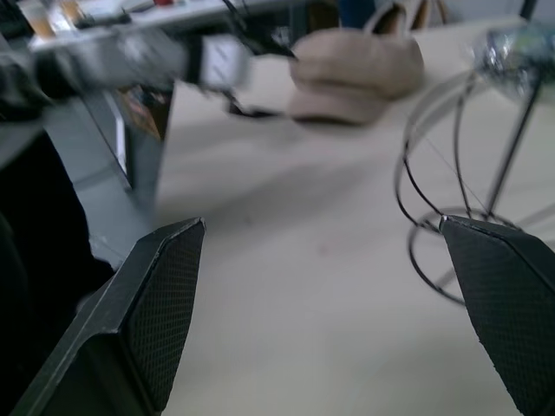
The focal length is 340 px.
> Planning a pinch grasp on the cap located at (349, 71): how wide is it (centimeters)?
15.1 cm or so.
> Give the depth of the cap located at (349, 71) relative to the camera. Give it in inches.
Roughly 20.0 in from the viewpoint.
